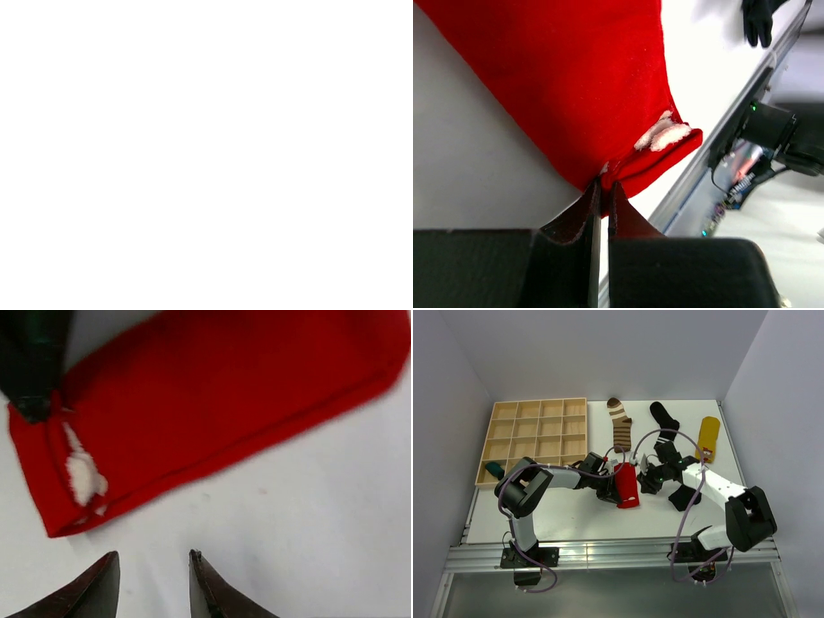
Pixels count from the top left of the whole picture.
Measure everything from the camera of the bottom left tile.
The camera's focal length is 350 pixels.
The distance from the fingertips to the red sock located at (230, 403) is 96 mm.
